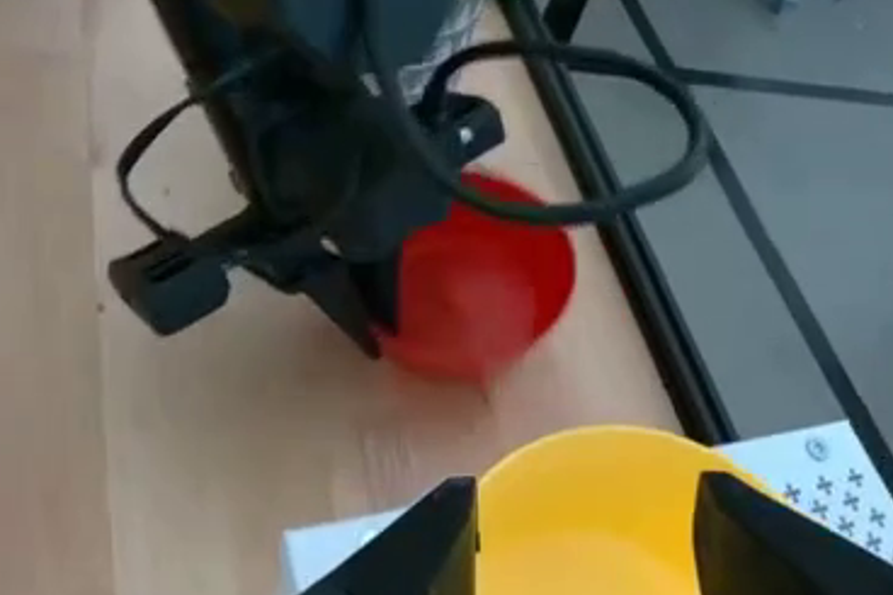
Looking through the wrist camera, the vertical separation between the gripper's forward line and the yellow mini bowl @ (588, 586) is 8.0 cm down.
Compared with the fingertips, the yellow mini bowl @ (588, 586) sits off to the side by 1.3 cm to the right.
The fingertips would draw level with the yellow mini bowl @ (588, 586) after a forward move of 9.4 cm.
